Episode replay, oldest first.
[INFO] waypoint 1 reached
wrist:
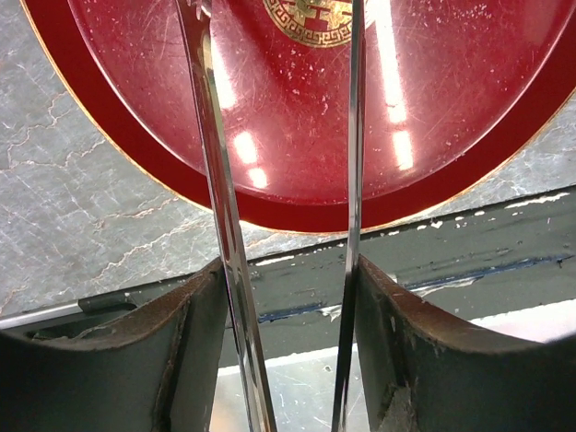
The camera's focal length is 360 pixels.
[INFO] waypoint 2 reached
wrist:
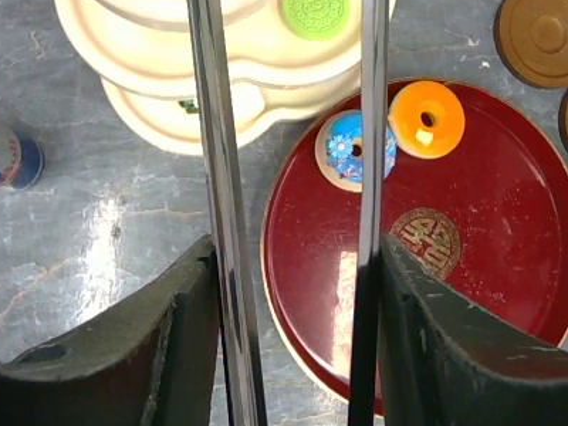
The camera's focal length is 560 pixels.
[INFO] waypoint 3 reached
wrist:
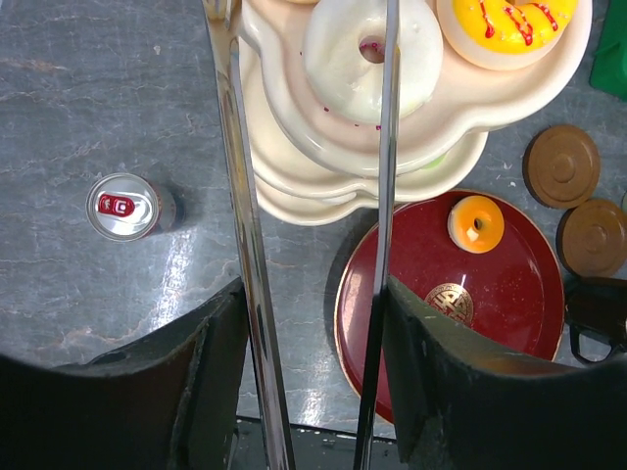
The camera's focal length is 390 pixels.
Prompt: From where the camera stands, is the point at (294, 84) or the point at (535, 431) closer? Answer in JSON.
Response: {"estimate": "point at (535, 431)"}

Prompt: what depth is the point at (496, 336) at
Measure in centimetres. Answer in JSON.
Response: {"estimate_cm": 49.4}

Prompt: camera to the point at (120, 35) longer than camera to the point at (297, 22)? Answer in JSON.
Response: {"estimate": true}

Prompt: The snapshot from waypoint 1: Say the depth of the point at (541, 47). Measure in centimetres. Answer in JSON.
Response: {"estimate_cm": 20.5}

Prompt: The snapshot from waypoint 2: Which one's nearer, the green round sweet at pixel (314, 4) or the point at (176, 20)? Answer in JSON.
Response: {"estimate": "point at (176, 20)"}

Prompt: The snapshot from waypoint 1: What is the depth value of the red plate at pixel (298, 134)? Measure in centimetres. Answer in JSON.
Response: {"estimate_cm": 23.6}

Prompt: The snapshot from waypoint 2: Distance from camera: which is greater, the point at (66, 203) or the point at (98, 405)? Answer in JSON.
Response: {"estimate": "point at (66, 203)"}

